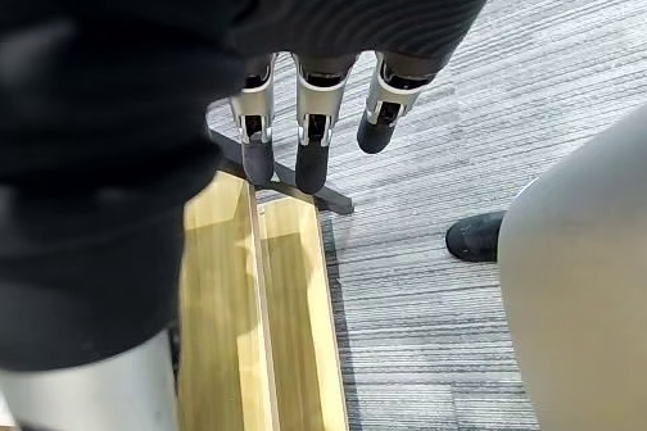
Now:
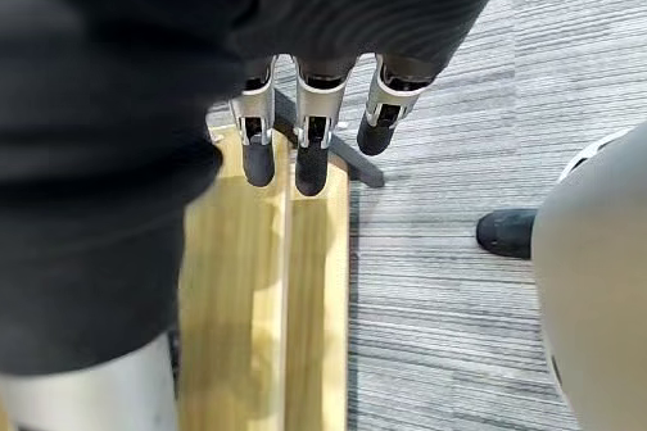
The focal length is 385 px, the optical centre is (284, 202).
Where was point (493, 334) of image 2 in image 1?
[482, 340]
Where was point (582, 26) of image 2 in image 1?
[507, 39]
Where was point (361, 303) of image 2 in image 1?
[350, 330]
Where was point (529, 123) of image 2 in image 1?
[475, 134]
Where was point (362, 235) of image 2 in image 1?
[341, 262]
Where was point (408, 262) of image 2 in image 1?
[389, 282]
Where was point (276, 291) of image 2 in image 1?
[259, 332]
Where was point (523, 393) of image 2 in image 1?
[521, 395]
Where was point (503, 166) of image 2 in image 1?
[460, 176]
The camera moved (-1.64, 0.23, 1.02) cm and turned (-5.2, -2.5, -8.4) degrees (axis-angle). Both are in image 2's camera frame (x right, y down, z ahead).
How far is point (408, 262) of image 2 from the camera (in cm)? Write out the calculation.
In image 1: (389, 282)
Lens distortion: small
Without the rotation = (389, 282) rotated by (5.2, 2.5, 8.4) degrees = (395, 263)
Disparity in x = 395 - 408 = -13 px
Pixels from centre = 395 - 284 = 111 px
Depth = (focal length · move right - pixels from centre · move ahead) / disparity = (385 · (-1.64) - 111 · 1.02) / (-13) = (-631.4 - 113.22) / (-13) = -744.62 / (-13) = 57.3 cm
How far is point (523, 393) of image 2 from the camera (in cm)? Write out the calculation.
In image 1: (521, 395)
Lens distortion: small
Without the rotation = (521, 395) rotated by (5.2, 2.5, 8.4) degrees = (505, 390)
Disparity in x = 505 - 523 = -18 px
Pixels from centre = 505 - 284 = 221 px
Depth = (focal length · move right - pixels from centre · move ahead) / disparity = (385 · (-1.64) - 221 · 1.02) / (-18) = (-631.4 - 225.42) / (-18) = -856.82 / (-18) = 47.6 cm
